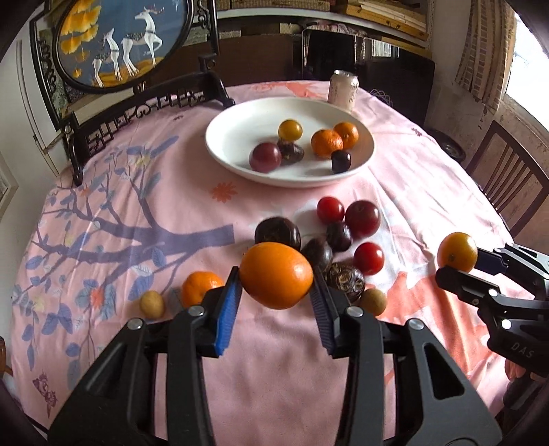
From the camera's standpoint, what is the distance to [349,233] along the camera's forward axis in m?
0.193

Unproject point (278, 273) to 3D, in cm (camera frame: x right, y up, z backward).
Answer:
(0.2, -2.7, -9.9)

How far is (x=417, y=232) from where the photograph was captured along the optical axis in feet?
0.706

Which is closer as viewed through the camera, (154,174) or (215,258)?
(215,258)

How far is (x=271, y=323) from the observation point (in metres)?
0.161

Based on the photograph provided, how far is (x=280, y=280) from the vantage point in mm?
98

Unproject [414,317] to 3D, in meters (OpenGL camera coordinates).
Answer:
(0.136, -0.096, -0.154)

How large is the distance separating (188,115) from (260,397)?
0.502 metres

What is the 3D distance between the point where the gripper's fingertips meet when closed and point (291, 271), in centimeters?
3.2

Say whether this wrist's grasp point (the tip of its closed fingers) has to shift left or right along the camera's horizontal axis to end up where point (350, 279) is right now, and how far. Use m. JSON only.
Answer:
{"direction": "right", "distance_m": 0.065}

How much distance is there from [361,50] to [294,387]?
9.627ft

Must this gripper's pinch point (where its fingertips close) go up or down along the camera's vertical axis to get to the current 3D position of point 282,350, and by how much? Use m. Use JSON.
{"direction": "down", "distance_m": 0.072}

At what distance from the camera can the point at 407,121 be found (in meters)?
0.395

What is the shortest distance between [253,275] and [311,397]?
0.119m

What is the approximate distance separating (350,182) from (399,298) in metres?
0.160

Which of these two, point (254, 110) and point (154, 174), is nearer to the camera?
point (154, 174)

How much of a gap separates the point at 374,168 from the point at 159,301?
12.55 inches

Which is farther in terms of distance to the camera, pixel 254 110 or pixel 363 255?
pixel 254 110

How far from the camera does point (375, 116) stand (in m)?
0.413

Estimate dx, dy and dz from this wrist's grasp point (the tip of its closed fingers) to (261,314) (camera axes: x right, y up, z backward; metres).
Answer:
(-0.011, -0.047, -0.035)

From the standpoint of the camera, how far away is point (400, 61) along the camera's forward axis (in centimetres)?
124.3

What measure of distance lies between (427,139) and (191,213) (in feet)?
1.562

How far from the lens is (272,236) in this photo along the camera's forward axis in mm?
186

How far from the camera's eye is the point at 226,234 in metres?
0.215

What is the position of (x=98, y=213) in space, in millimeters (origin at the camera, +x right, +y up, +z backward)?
(-264, 7, -236)

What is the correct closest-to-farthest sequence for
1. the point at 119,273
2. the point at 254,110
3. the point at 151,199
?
the point at 119,273 → the point at 151,199 → the point at 254,110

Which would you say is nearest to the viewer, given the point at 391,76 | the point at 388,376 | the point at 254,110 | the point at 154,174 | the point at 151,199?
the point at 388,376
